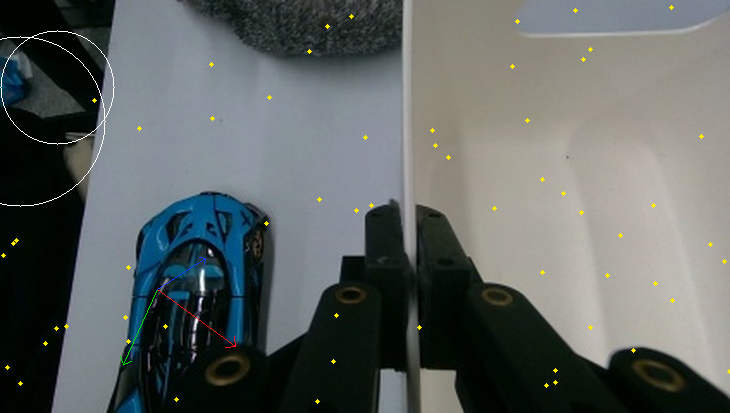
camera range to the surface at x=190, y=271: 20.3 cm
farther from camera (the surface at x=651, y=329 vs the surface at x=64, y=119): the surface at x=64, y=119
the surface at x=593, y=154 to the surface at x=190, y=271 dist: 24.4 cm
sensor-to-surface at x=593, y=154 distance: 22.6 cm
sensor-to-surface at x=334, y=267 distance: 22.5 cm
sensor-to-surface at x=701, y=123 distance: 19.7 cm
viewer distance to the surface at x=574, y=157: 22.7 cm
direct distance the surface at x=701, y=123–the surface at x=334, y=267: 21.4 cm
